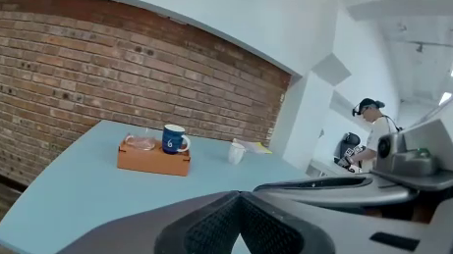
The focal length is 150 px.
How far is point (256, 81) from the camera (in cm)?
108.3
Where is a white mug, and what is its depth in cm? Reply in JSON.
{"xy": [236, 151], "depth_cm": 71.0}
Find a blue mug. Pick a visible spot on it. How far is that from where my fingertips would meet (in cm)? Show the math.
Where the fingertips would meet: at (245, 188), depth ≈ 11.0 cm
Blue mug: at (172, 133), depth ≈ 46.6 cm
Forward = object depth - fingertip depth = 46.6 - 11.0 = 35.6 cm
Right of the fingertips ≈ -21.6 cm
Down from the fingertips ≈ -1.1 cm
Total distance = sqrt(forward^2 + right^2 + down^2) = sqrt(35.6^2 + (-21.6)^2 + (-1.1)^2) = 41.7 cm
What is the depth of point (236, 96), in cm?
104.1
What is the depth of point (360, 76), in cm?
149.9
